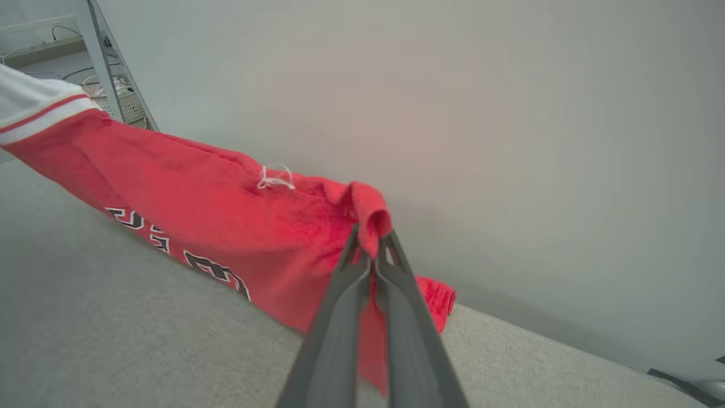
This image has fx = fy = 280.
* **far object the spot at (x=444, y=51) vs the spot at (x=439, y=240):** spot at (x=439, y=240)
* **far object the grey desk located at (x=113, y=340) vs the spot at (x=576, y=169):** spot at (x=576, y=169)
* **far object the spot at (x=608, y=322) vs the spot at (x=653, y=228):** spot at (x=608, y=322)
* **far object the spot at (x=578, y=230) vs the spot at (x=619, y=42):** spot at (x=578, y=230)
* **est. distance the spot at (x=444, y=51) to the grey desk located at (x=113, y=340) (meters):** 0.40
